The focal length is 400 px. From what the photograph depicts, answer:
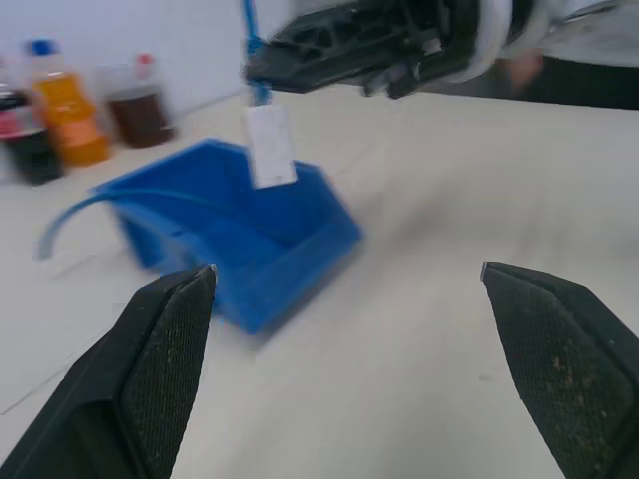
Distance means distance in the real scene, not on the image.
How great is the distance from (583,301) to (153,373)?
0.252ft

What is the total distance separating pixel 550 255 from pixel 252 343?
9.35 inches

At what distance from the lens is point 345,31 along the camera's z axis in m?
0.163

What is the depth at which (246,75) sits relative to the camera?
6.57 inches

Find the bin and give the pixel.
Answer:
(250, 239)

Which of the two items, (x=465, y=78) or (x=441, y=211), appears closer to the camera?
(x=465, y=78)

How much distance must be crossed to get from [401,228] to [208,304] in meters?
0.283

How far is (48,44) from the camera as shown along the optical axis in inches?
20.84

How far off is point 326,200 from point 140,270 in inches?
7.08

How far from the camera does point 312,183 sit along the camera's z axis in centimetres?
29.9

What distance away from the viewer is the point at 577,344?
0.218 ft

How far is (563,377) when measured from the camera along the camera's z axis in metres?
0.070

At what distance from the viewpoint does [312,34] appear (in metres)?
0.160

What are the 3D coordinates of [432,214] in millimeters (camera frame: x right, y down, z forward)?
(107, -26, 374)

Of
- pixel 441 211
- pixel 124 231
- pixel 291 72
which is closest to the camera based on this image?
pixel 291 72

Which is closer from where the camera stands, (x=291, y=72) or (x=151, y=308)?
(x=151, y=308)

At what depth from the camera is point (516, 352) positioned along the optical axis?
0.284 feet

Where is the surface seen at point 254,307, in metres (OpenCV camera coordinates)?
(-0.040, 0.041, 0.241)
